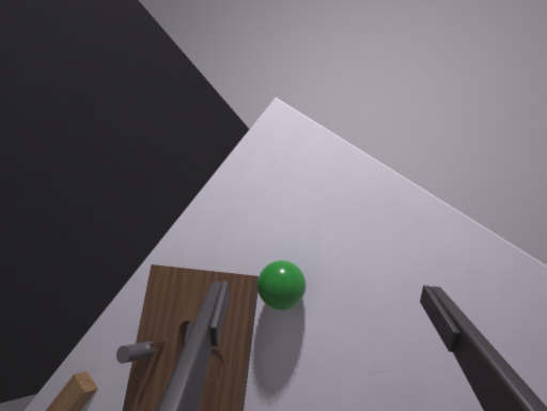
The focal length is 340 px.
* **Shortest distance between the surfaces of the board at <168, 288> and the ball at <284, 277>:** 0.013 meters
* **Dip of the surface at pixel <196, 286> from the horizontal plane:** 0°
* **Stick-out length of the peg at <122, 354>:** 0.045 meters
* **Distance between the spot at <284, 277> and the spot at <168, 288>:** 0.179 meters
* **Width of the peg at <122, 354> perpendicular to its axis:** 0.020 meters
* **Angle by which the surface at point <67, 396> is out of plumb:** 90°
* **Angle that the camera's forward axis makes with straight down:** 25°
